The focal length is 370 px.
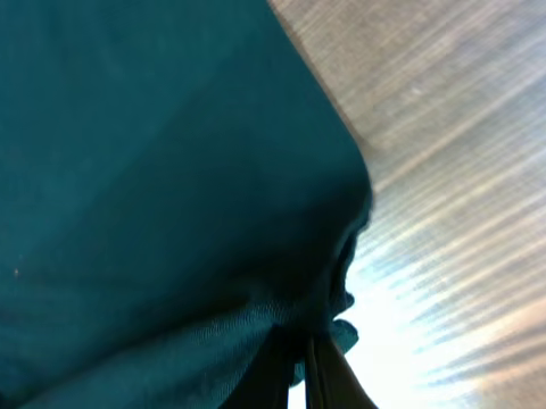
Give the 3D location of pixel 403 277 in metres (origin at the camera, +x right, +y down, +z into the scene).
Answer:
(0.077, 0.043, 0.214)

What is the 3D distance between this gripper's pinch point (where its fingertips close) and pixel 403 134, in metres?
0.132

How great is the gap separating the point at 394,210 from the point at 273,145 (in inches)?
3.03

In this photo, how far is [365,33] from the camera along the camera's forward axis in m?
0.177

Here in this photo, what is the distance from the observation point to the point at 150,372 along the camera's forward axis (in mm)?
300

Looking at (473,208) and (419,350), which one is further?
(419,350)

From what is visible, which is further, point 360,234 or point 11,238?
point 11,238

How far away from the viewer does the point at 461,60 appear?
6.61 inches

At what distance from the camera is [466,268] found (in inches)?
7.86

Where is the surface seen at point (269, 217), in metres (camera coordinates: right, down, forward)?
(-0.002, 0.008, 0.228)

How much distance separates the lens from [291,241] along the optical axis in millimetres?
228

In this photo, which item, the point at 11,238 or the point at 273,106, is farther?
the point at 11,238

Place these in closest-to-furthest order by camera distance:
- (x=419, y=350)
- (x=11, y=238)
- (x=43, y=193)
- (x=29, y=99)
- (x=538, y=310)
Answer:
(x=538, y=310) → (x=419, y=350) → (x=29, y=99) → (x=43, y=193) → (x=11, y=238)

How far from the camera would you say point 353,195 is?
0.675ft

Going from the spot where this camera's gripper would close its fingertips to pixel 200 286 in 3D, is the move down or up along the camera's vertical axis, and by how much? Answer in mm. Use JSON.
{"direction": "down", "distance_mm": 23}

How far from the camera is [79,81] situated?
0.238 m

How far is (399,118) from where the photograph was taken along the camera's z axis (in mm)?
185

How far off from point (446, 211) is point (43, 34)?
0.260m

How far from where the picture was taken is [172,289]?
0.896ft

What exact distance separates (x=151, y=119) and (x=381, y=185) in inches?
5.65

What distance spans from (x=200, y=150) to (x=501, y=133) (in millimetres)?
164

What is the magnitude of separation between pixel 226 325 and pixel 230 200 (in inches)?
3.42

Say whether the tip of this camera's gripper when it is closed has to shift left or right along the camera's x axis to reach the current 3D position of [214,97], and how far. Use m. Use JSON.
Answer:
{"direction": "left", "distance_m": 0.039}

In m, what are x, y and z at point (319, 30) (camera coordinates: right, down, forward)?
(0.023, -0.088, 0.184)

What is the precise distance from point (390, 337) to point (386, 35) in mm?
177

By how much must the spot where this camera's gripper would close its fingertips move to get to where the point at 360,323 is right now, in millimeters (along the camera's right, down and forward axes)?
(50, 42, 139)

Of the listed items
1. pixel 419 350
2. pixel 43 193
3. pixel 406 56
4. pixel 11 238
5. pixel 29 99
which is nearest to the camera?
pixel 406 56
